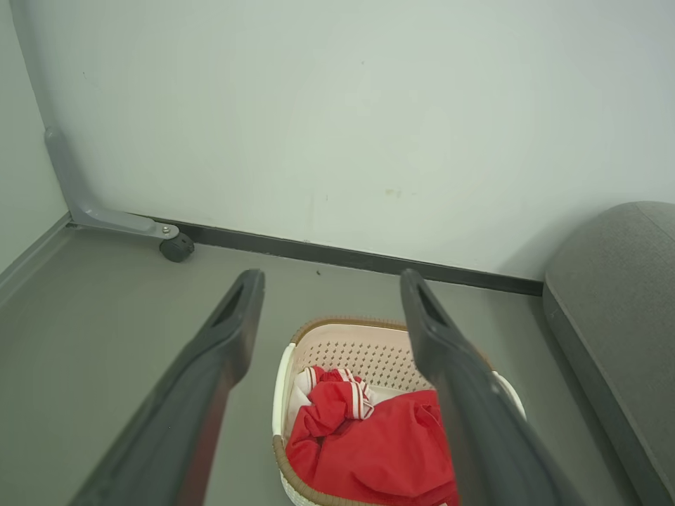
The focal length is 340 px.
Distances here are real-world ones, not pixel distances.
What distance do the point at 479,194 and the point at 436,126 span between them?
0.547 feet

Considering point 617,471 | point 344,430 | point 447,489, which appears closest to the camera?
point 447,489

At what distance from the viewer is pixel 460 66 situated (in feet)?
1.724

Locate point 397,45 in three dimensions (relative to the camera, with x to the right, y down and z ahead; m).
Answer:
(0.089, -0.307, 0.510)

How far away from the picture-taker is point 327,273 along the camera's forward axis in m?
0.751

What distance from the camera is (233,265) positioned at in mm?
711

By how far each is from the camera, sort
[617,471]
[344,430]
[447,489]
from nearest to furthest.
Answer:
[447,489] < [344,430] < [617,471]

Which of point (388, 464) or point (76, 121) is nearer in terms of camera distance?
point (388, 464)

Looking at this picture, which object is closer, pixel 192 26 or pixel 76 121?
pixel 192 26

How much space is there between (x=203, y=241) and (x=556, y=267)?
73.7 cm

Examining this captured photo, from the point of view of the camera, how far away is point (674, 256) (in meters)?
0.493

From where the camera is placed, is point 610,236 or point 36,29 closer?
point 36,29

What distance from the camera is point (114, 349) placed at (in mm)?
519

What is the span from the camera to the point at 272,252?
2.462 feet

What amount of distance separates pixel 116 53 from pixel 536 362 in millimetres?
935

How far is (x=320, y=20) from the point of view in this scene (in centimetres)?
49.1

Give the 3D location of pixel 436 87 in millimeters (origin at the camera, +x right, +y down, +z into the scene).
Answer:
(156, -261, 545)

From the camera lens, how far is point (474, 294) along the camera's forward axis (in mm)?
794

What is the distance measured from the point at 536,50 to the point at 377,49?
0.768 feet

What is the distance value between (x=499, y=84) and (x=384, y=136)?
0.627 ft

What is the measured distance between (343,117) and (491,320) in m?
0.527

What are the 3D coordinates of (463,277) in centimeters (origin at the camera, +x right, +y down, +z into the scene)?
(29.3, 5.7, 79.0)

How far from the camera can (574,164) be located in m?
0.617
